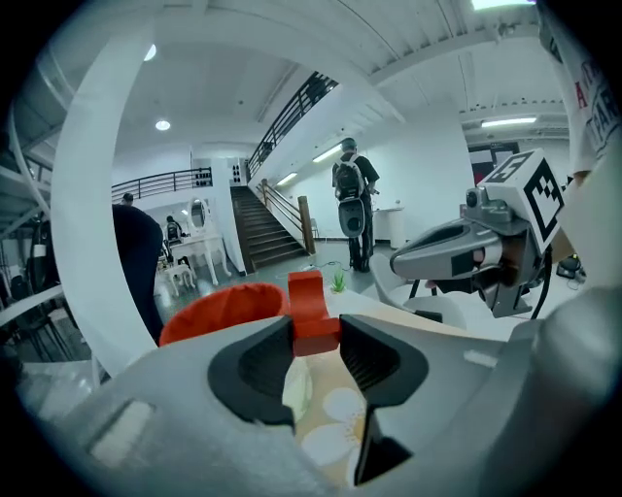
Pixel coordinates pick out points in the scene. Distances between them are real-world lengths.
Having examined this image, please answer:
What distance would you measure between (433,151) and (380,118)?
123.7 cm

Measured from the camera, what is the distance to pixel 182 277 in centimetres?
226.3

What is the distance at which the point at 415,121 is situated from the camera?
6.099 feet

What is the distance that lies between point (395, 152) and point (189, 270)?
4479 millimetres

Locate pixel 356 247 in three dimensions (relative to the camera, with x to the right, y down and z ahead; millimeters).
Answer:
(632, 52, 2117)

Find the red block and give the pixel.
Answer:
(309, 312)

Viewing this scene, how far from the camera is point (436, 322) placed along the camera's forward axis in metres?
0.274

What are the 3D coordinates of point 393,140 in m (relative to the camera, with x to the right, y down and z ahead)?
(1.570, -2.045, 2.324)

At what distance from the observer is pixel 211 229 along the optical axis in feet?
7.605

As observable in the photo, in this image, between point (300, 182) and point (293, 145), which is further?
point (300, 182)

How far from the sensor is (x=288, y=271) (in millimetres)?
2343

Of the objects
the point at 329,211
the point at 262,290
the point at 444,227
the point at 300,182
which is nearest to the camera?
the point at 444,227

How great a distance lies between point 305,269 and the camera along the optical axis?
7.441ft

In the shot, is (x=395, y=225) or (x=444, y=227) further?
(x=395, y=225)

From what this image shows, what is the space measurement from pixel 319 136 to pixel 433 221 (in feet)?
9.279

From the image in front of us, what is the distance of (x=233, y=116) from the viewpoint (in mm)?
4183

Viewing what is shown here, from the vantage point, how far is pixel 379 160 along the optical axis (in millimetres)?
2688

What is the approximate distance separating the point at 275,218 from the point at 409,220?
342.8cm
